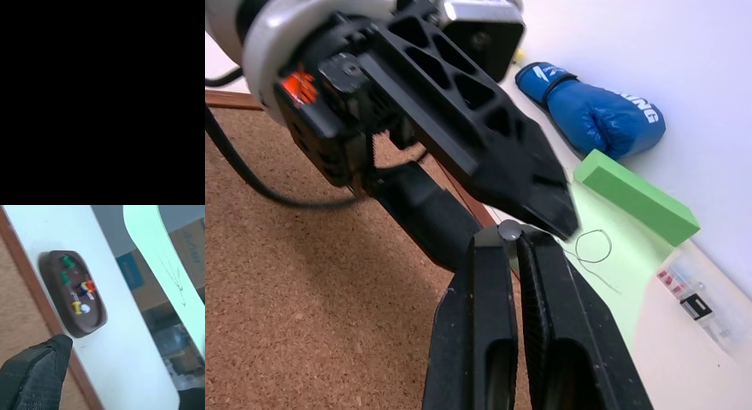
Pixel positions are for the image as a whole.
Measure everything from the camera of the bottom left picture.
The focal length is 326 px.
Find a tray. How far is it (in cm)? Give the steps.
Location: (48, 264)
Opposite edges: (54, 250), (92, 332)
Apparent size = √((92 - 54)² + (332 - 250)²) = 90 px
True size ≈ 9.2 cm
Depth = focal length × true size / apparent size = 326 × 9.2 / 90 = 33.3 cm
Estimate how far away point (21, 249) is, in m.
0.26
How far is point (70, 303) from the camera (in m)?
0.31
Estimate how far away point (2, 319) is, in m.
0.21
